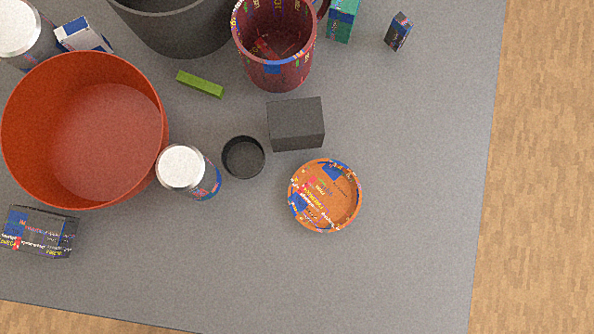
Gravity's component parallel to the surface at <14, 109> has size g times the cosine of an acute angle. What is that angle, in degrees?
about 4 degrees
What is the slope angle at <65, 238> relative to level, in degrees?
about 90 degrees
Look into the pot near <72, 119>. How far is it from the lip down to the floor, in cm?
about 8.1 centimeters
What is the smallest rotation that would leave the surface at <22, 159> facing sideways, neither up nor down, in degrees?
about 9 degrees
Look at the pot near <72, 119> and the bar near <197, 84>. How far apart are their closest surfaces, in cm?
about 3.6 centimeters
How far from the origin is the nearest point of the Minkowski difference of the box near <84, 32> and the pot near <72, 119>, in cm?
about 1.5 centimeters
